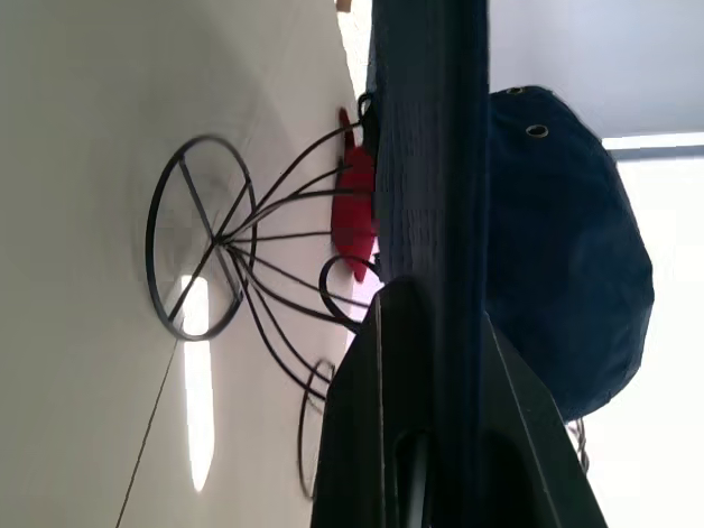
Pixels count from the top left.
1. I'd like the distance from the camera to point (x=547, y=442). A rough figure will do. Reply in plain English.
Maybe 6 centimetres.
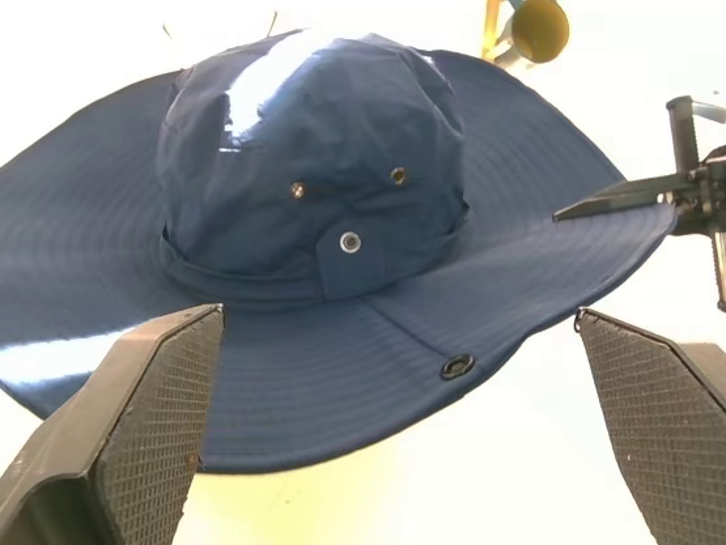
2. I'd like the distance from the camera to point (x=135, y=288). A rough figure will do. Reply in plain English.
Maybe 21 centimetres.
